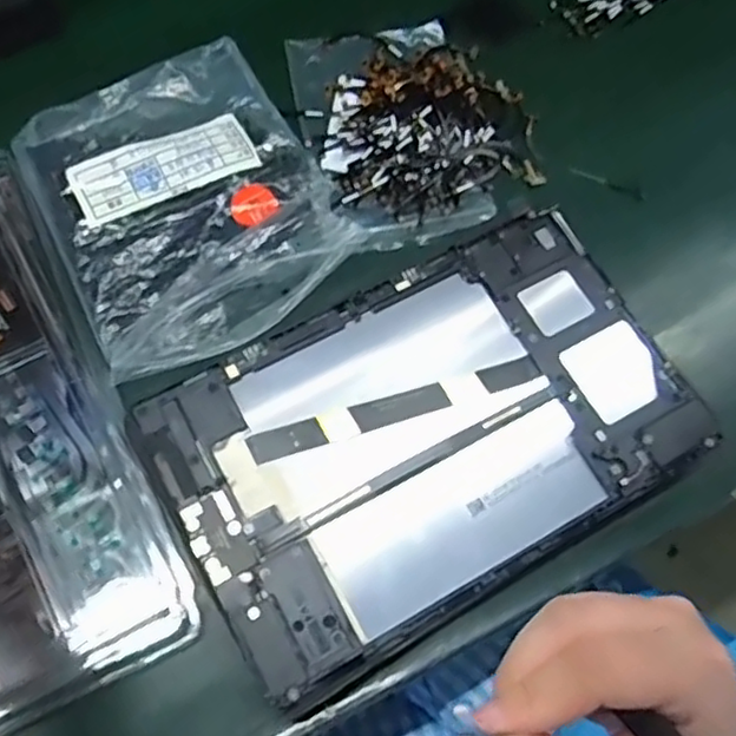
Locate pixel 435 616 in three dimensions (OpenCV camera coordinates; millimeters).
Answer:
(29, 107, 318)

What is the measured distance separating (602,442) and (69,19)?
0.53 metres

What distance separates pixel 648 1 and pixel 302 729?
47.5cm

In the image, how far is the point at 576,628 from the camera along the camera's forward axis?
226mm

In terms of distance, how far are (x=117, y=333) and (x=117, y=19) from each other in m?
0.35

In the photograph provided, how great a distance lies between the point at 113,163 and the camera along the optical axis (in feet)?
1.29

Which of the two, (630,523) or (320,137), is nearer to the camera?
(630,523)

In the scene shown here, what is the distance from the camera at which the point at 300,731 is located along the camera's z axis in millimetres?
319

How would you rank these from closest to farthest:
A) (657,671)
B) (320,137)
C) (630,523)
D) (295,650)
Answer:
(657,671) → (295,650) → (630,523) → (320,137)

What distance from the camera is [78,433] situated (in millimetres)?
331

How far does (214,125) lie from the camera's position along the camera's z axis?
41.1 cm

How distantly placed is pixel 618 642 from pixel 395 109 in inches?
12.56

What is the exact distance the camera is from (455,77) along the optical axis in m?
0.45

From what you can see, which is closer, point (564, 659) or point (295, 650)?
point (564, 659)

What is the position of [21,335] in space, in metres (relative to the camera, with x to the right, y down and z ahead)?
(-0.163, -0.015, 0.347)

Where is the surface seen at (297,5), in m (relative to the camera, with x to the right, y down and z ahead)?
(-0.055, -0.285, 0.578)

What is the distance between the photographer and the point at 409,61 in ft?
1.47

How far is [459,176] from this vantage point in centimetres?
42.1

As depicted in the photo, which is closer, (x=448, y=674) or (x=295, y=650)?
(x=295, y=650)

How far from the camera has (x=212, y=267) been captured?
14.50 inches

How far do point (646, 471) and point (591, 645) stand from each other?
14.1 cm

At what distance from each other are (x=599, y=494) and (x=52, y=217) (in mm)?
312

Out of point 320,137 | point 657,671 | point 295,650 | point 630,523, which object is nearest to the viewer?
point 657,671
